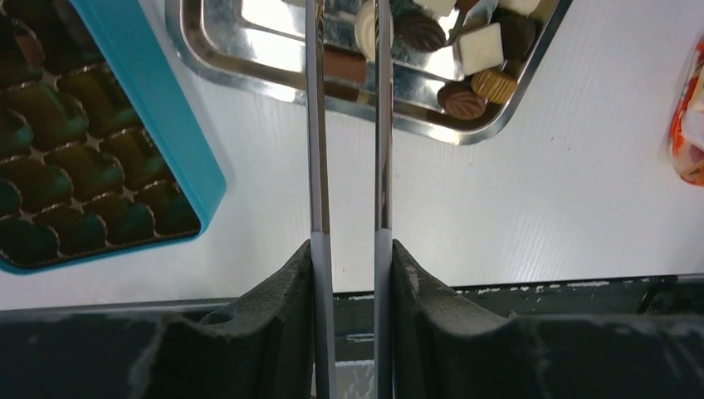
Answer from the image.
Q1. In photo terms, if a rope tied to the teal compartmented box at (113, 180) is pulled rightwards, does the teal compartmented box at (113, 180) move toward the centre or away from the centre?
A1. toward the centre

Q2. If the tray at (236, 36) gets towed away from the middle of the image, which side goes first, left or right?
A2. left

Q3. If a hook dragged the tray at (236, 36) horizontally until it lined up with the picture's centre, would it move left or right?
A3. right

